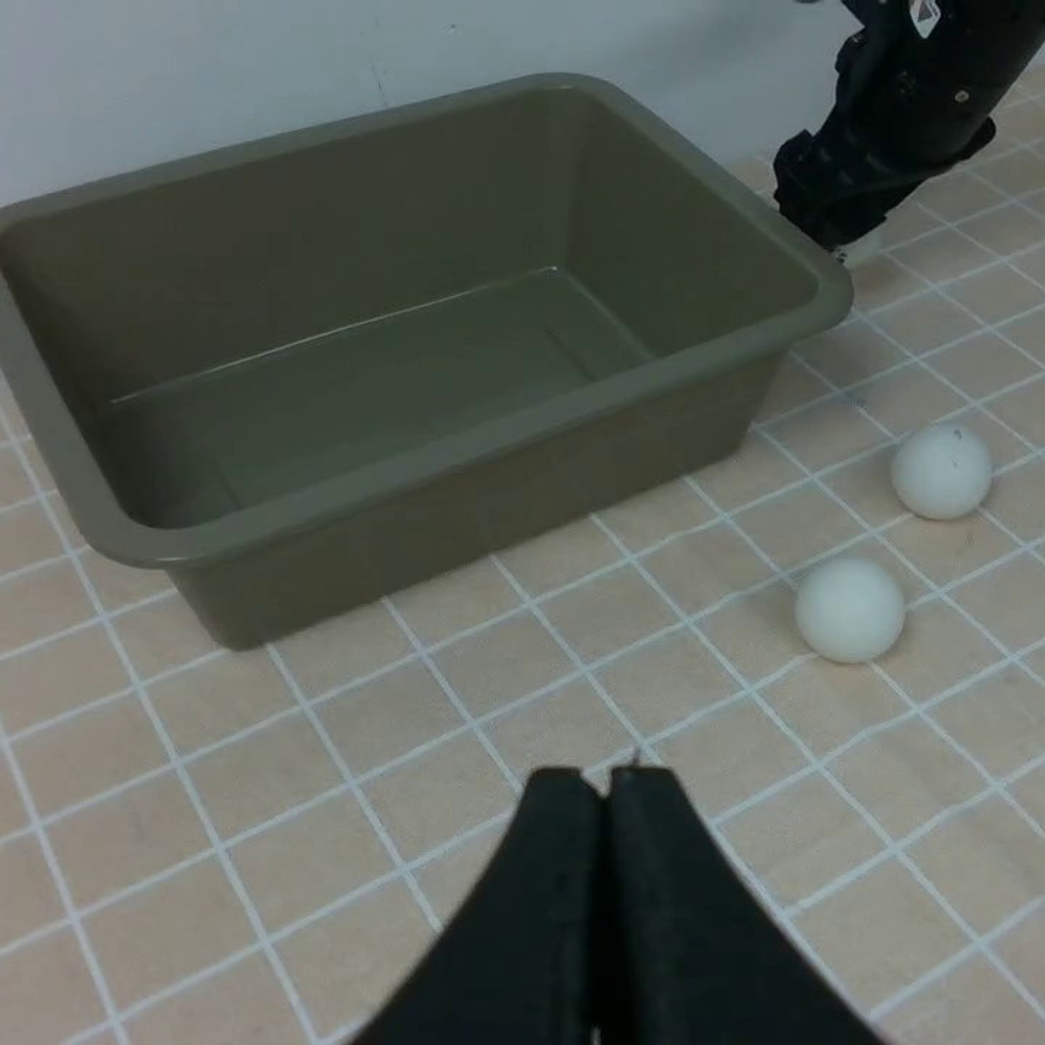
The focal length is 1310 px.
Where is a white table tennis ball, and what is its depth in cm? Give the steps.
Pixel: (849, 600)
Opposite edges: (796, 609), (903, 609)
Apparent size = 903 - 796 = 107 px
Physical size ≈ 3.9 cm
Depth = focal length * physical size / apparent size = 1310 * 3.9 / 107 = 47.7 cm
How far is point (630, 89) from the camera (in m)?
0.687
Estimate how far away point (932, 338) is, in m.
0.671
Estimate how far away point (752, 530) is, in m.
0.561
